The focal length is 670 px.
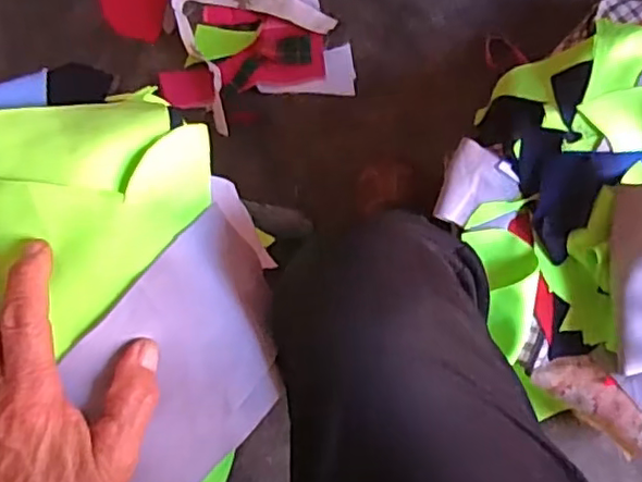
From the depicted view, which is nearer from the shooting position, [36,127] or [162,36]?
[36,127]

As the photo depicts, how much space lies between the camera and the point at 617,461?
716 mm

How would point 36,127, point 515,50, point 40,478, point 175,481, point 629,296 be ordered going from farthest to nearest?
point 515,50
point 629,296
point 36,127
point 175,481
point 40,478

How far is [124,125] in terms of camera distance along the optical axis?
15.48 inches

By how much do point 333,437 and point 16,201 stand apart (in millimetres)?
197

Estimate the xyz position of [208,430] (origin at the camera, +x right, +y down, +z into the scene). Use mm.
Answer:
(-54, 93, 340)

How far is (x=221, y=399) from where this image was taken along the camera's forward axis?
0.346 metres

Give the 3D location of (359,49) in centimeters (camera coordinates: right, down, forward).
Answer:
(4.8, -23.4, 81.0)

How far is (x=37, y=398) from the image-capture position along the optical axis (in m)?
0.310

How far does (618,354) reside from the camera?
64.3 cm

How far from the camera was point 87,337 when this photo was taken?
1.094 feet

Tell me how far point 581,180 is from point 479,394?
38.1 cm

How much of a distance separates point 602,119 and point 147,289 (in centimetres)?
50.1

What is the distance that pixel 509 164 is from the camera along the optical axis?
653mm

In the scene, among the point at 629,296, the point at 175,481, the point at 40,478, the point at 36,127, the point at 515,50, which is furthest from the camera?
the point at 515,50

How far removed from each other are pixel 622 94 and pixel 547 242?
0.173 meters

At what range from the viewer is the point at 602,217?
25.17 inches

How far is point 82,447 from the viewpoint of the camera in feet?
1.020

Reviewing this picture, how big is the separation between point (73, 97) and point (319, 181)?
0.394 metres

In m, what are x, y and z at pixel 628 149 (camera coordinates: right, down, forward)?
(0.306, -0.091, 0.643)

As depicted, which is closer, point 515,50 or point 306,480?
point 306,480

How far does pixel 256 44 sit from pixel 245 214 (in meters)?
0.420

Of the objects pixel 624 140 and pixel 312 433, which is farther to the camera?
pixel 624 140
